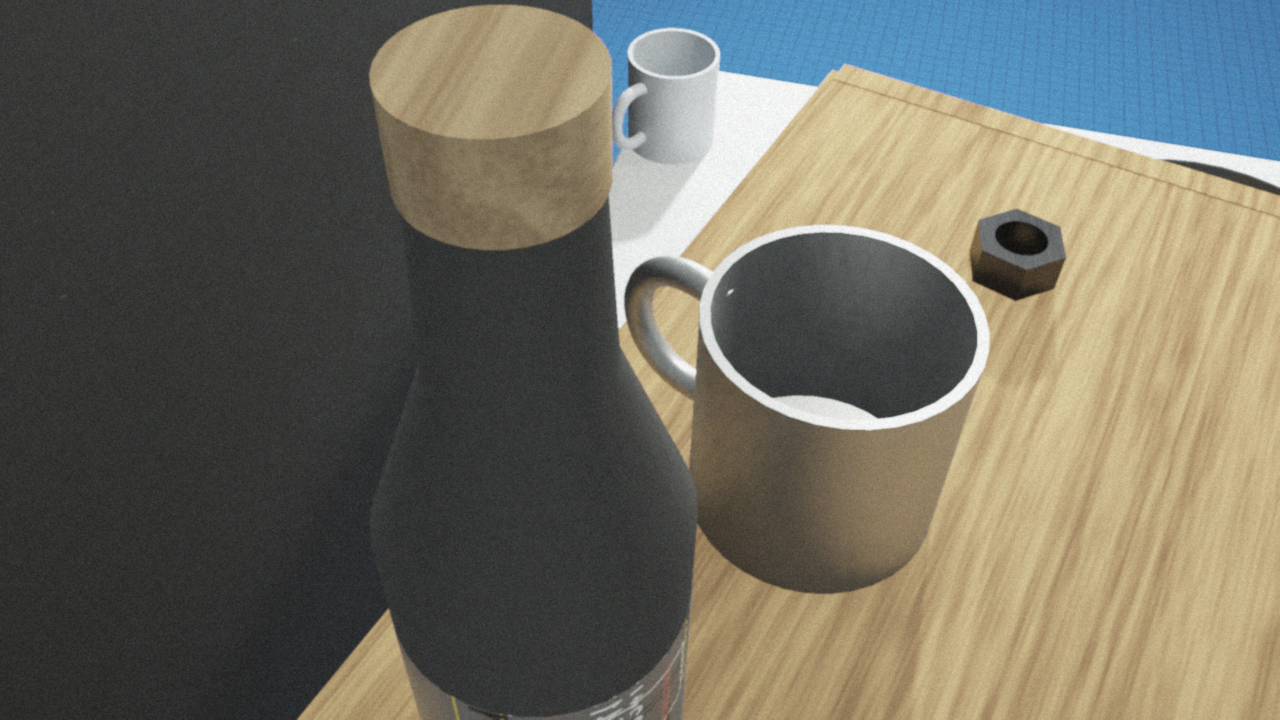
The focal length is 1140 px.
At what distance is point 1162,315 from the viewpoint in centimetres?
44.3

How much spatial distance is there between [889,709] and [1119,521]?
0.109 meters

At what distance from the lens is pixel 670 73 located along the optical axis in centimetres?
102.0

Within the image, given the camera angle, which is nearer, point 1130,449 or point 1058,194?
point 1130,449

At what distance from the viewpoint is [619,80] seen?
222.4 centimetres

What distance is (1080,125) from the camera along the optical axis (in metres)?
2.136

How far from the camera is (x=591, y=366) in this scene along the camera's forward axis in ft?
0.550

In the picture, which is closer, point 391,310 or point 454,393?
point 454,393

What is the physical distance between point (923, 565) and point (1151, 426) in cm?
10.8

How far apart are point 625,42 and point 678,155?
55.24 inches

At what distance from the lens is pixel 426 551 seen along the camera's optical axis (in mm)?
187

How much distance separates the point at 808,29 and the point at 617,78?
1.421 feet

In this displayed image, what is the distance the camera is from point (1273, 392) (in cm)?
41.7

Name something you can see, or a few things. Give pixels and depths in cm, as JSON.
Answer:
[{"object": "bottle", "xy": [522, 391], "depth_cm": 16.4}]

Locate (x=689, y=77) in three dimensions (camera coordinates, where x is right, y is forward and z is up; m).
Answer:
(0.041, 0.940, 0.232)

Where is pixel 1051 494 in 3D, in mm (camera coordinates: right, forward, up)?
(138, 384, -45)

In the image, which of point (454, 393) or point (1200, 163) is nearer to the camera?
point (454, 393)

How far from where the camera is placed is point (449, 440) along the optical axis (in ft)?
0.572
